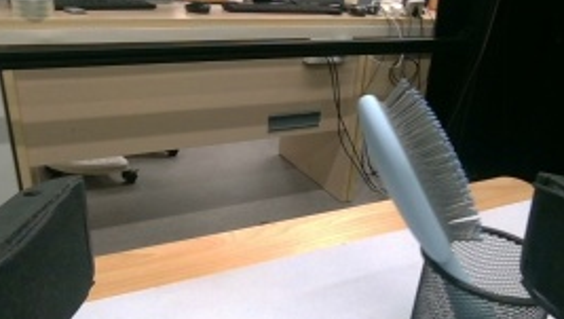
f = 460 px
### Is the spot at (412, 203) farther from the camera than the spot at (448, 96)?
No.

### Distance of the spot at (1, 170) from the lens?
About 1.23 metres.

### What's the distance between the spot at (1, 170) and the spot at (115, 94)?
About 0.38 metres.

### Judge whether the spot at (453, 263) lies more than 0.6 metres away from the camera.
No.

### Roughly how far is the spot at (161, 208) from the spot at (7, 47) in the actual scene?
About 0.90 metres.

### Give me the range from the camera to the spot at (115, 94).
About 1.34 metres.

